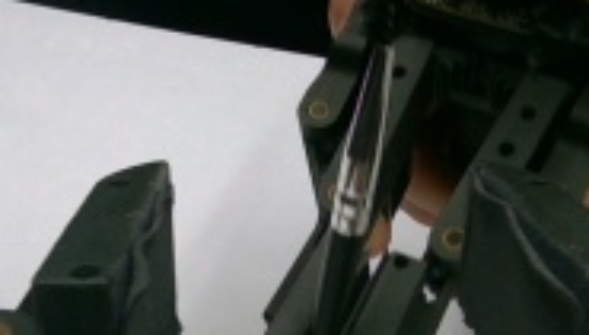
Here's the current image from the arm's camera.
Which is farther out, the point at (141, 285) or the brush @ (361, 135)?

It would be the brush @ (361, 135).

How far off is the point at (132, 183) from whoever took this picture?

Depth: 10.4 cm.

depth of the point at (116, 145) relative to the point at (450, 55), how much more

The point at (116, 145) is farther by 24.9 cm.

